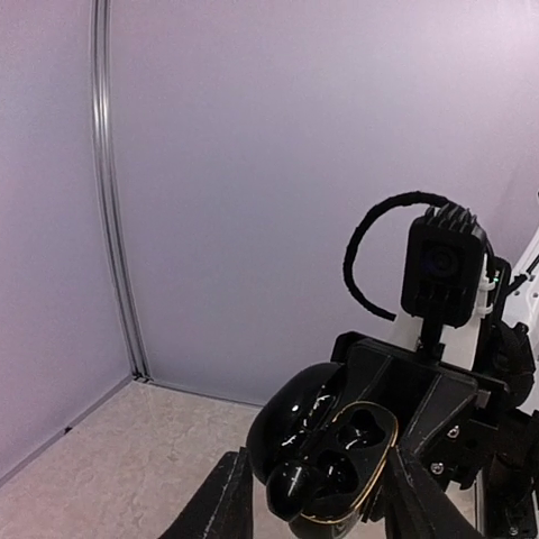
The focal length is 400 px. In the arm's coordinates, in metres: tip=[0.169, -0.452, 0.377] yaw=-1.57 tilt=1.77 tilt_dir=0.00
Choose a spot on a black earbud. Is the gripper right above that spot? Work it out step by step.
Black earbud: pixel (289, 484)
Going straight down, the gripper lands at: (319, 501)
Gap right in the image ≈ -0.008 m
Gap up in the image ≈ 0.001 m
Image right, in the arm's axes = (cos(yaw), sin(yaw)) = (cos(-1.57), sin(-1.57)) = (0.001, -1.000)
Image up, in the arm's axes = (-sin(yaw), cos(yaw)) = (1.000, 0.001)
Move = gap right × image right + gap up × image up = -0.008 × (0.001, -1.000) + 0.001 × (1.000, 0.001) = (0.001, 0.008) m
Target = tip + move = (0.169, -0.452) + (0.001, 0.008) = (0.170, -0.444) m
Distance to move = √(0.001² + 0.008²) = 0.008 m
Lined up (within 0.02 m)? 0.008 < 0.02, so yes
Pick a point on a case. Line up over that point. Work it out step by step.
Case: pixel (346, 446)
Going straight down, the gripper lands at: (319, 501)
Gap right in the image ≈ 0.009 m
Gap up in the image ≈ 0.024 m
Image right, in the arm's axes = (cos(yaw), sin(yaw)) = (cos(-1.57), sin(-1.57)) = (0.001, -1.000)
Image up, in the arm's axes = (-sin(yaw), cos(yaw)) = (1.000, 0.001)
Move = gap right × image right + gap up × image up = 0.009 × (0.001, -1.000) + 0.024 × (1.000, 0.001) = (0.024, -0.009) m
Target = tip + move = (0.169, -0.452) + (0.024, -0.009) = (0.193, -0.461) m
Distance to move = √(0.024² + (-0.009)²) = 0.026 m
Lined up before the move (within 0.02 m)? 0.026 ≥ 0.02, so no
